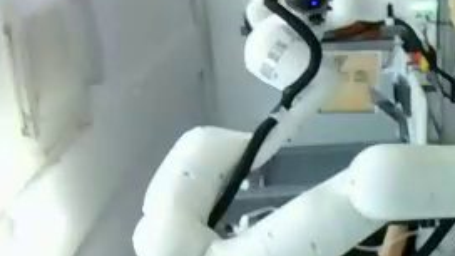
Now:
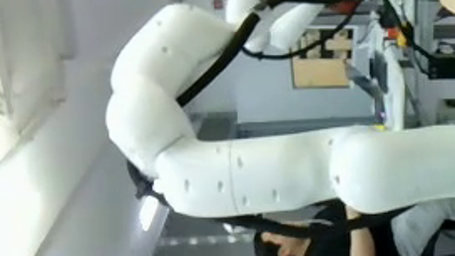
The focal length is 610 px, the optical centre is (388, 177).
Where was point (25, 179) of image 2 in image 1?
[52, 201]
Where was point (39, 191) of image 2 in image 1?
[65, 213]
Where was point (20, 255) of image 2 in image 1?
out of view
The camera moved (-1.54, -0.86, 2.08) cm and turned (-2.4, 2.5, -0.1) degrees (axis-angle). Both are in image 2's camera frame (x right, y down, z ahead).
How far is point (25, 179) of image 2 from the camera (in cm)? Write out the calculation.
Same point in image 1: (52, 201)
Lens distortion: too large to triangulate
Depth ~ 250.2 cm
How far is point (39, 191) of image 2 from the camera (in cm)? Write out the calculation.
Same point in image 1: (65, 213)
Lens distortion: too large to triangulate
Depth ~ 264.4 cm
